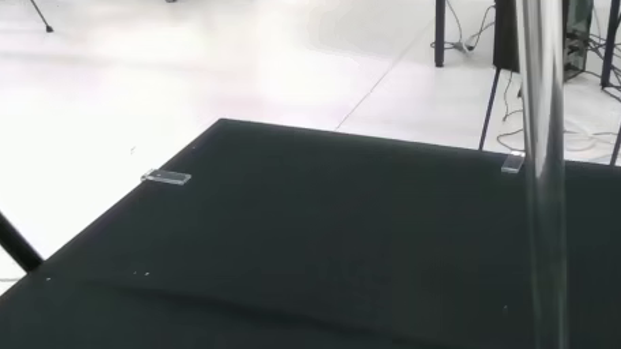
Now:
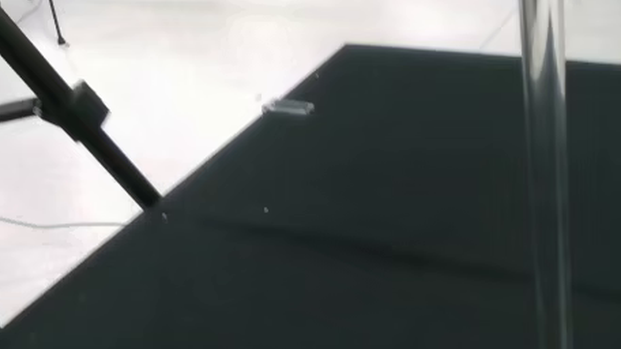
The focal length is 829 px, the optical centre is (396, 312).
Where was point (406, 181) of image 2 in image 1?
[277, 249]
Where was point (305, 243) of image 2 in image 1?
[184, 305]
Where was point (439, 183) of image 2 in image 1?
[306, 251]
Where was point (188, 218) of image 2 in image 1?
[71, 282]
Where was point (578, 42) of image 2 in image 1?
[440, 110]
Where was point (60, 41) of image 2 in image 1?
out of view
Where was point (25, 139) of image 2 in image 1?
out of view
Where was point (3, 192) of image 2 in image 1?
out of view
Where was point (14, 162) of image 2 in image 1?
out of view
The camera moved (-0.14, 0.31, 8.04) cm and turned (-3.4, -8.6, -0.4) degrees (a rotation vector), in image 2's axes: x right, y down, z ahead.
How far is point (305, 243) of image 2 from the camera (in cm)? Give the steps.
Match in image 1: (184, 305)
Lens distortion: small
Without the rotation = (184, 305) rotated by (3.4, 8.6, 0.4) degrees = (313, 255)
Disparity in y = 255 − 243 = 12 px
Pixels from centre = 255 − 312 = -57 px
Depth = (focal length × move down − pixels from centre × move ahead) ÷ disparity = (829 × 0.31 − (-57) × 8.04) ÷ 12 = (256.99 − (-458.28)) ÷ 12 = 715.27 ÷ 12 = 59.6 cm
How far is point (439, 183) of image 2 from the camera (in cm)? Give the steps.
Match in image 1: (306, 251)
Lens distortion: small
Without the rotation = (306, 251) rotated by (3.4, 8.6, 0.4) degrees = (431, 201)
Disparity in y = 201 − 183 = 18 px
Pixels from centre = 201 − 312 = -111 px
Depth = (focal length × move down − pixels from centre × move ahead) ÷ disparity = (829 × 0.31 − (-111) × 8.04) ÷ 18 = (256.99 − (-892.44)) ÷ 18 = 1149.43 ÷ 18 = 63.9 cm
